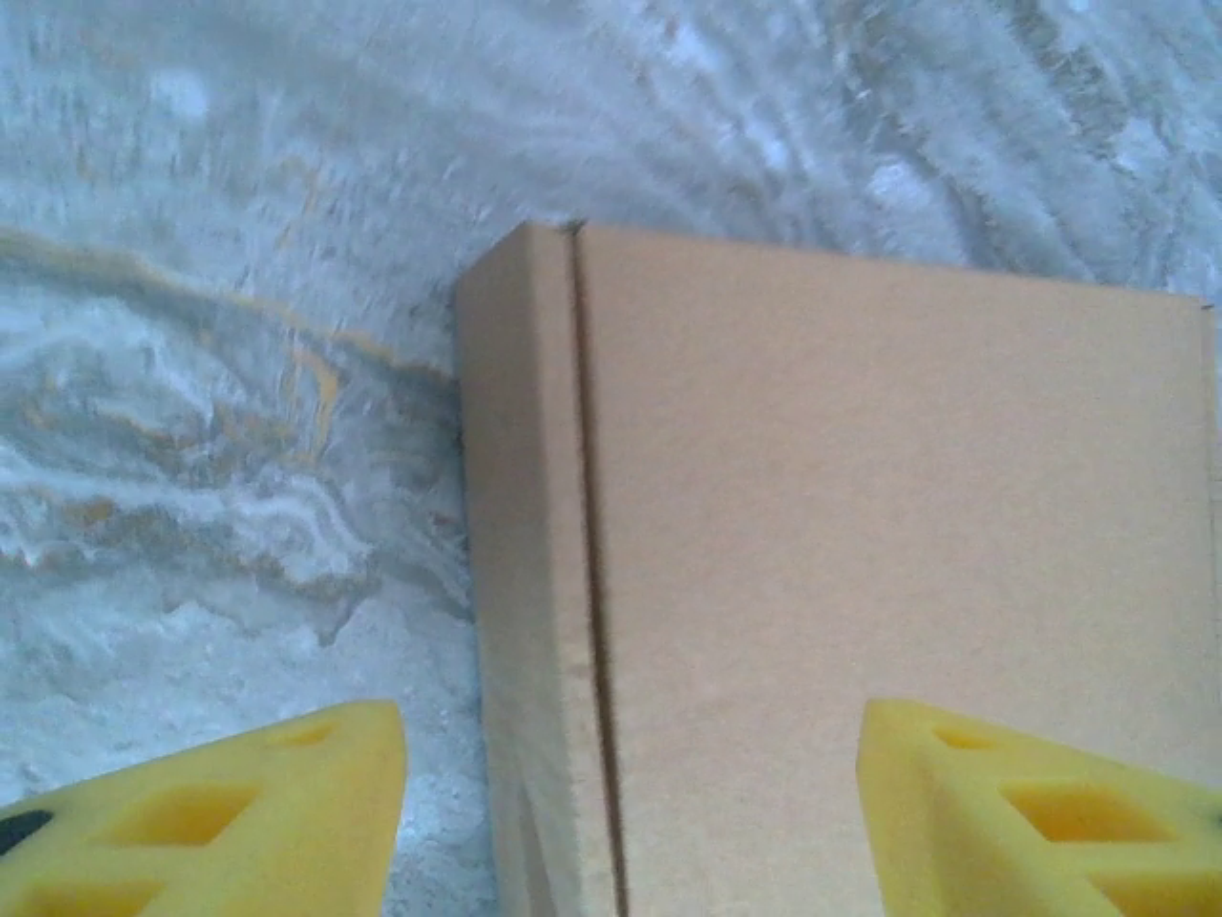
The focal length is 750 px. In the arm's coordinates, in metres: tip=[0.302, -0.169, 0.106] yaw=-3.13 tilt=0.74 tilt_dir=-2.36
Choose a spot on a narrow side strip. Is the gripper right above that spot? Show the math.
Narrow side strip: pixel (526, 574)
Going straight down, the gripper lands at: (408, 627)
Offset right in the picture ≈ 0.012 m
Offset up in the picture ≈ 0.015 m
Picture right, in the arm's axes = (cos(yaw), sin(yaw)) = (cos(-3.13), sin(-3.13)) = (-1.000, -0.012)
Picture up, in the arm's axes = (-sin(yaw), cos(yaw)) = (0.012, -1.000)
Move = offset right × picture right + offset up × picture up = 0.012 × (-1.000, -0.012) + 0.015 × (0.012, -1.000) = (-0.012, -0.015) m
Target = tip + move = (0.302, -0.169) + (-0.012, -0.015) = (0.290, -0.184) m
Distance to move = √((-0.012)² + (-0.015)²) = 0.019 m
Lined up (within 0.02 m)? 0.019 < 0.02, so yes
